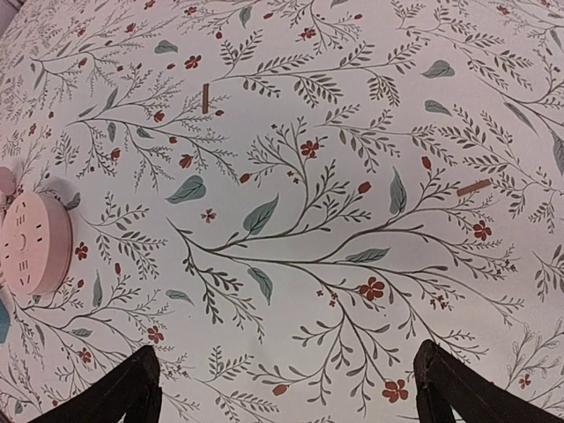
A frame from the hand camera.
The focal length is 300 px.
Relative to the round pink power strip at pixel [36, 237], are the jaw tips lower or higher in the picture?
The jaw tips are lower in the picture.
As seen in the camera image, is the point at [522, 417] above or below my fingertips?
The point at [522, 417] appears below the fingertips in the camera image.
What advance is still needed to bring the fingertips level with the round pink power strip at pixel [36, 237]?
11.6 cm from the fingertips.
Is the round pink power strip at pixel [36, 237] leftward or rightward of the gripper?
I'd say left.
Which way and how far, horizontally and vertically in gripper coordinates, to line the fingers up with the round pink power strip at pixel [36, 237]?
You'd move 22.3 cm to the left and 2.2 cm down.
